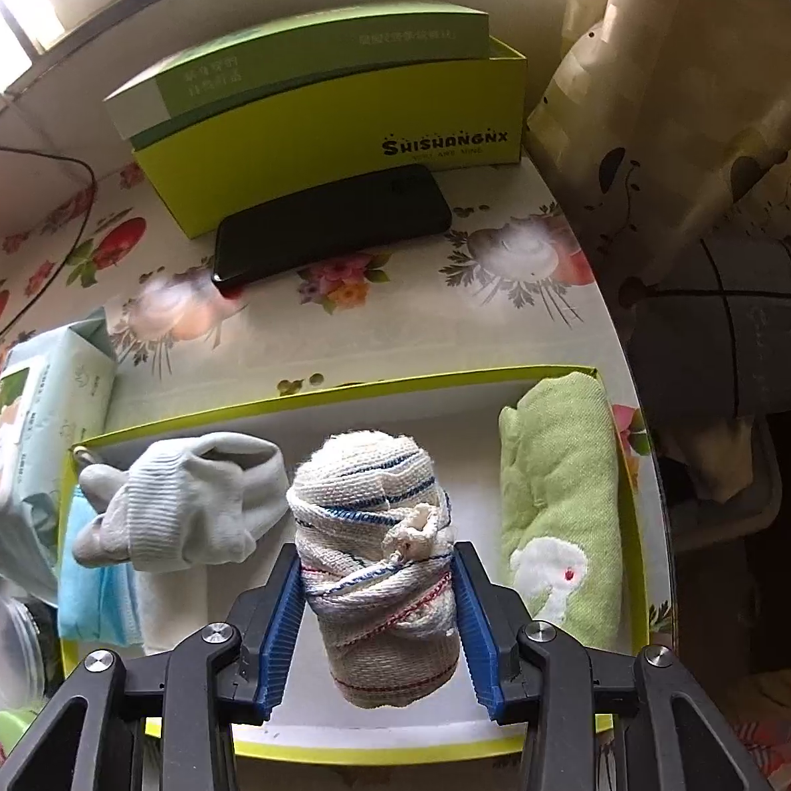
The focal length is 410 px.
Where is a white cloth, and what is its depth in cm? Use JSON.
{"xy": [369, 505], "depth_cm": 10.0}
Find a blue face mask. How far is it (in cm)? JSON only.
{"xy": [96, 598], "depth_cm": 16.4}
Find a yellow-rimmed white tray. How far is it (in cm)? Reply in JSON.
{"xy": [451, 412], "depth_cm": 18.6}
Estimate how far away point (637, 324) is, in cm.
36.5
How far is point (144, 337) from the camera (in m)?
0.251
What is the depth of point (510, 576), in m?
0.150
